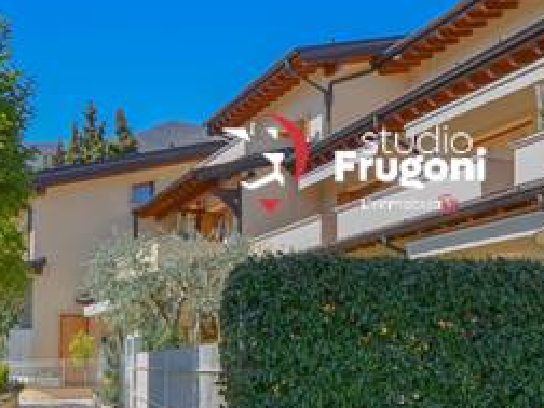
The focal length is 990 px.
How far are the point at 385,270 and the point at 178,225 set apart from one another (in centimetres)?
3349

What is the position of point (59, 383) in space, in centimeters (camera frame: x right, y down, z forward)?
(-884, 749, 4303)

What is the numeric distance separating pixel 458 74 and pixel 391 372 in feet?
53.5

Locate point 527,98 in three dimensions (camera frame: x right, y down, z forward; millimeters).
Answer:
(6054, -2500, 23035)

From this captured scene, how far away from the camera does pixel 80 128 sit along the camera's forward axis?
7235cm

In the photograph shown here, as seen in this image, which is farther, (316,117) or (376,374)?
(316,117)

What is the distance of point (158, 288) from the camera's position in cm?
2194

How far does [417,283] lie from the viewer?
8392 millimetres

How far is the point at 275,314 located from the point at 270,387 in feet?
1.93

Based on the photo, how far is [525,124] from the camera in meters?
24.9

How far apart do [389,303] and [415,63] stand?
977 inches

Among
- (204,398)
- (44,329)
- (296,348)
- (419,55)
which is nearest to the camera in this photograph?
(296,348)

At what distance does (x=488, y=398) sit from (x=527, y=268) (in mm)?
1206

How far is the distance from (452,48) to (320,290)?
22473mm

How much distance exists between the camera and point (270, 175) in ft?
111

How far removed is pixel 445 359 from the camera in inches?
331

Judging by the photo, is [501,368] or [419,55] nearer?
[501,368]

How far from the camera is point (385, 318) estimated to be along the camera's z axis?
8.30 metres

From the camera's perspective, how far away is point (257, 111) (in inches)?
1567

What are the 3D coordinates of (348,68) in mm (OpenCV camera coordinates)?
(2610, -4613, 33468)

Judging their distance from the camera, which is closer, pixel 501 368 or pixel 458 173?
pixel 501 368

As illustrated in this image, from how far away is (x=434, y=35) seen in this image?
94.0ft

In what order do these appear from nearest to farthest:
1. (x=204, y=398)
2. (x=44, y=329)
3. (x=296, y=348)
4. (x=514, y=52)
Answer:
(x=296, y=348)
(x=204, y=398)
(x=514, y=52)
(x=44, y=329)
